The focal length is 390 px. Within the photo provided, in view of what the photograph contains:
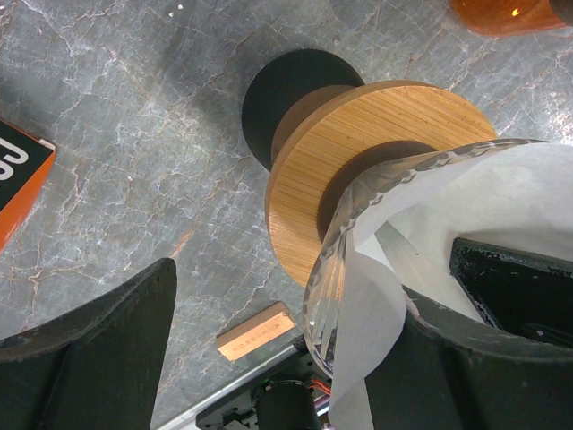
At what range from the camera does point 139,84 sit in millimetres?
250

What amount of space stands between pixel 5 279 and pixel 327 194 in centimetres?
29.1

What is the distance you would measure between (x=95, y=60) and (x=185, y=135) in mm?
73

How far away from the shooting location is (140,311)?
0.338 ft

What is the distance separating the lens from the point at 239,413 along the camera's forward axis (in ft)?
1.408

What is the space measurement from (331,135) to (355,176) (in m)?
0.019

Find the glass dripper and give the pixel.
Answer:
[363,125]

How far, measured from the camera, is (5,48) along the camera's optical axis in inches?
8.82

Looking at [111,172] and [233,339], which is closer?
[111,172]

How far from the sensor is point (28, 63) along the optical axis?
0.755 ft

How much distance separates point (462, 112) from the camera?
0.483 ft

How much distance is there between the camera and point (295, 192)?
0.150 m

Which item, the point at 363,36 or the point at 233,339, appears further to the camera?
the point at 233,339

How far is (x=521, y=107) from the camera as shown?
31.7 centimetres

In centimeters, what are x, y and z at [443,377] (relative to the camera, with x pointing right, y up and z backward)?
(2.8, -2.9, -7.1)

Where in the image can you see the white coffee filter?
(543, 196)

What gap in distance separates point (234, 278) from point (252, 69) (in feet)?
0.582

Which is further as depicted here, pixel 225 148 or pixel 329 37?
pixel 225 148

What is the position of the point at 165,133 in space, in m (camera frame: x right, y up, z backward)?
(-0.086, 0.057, -0.269)
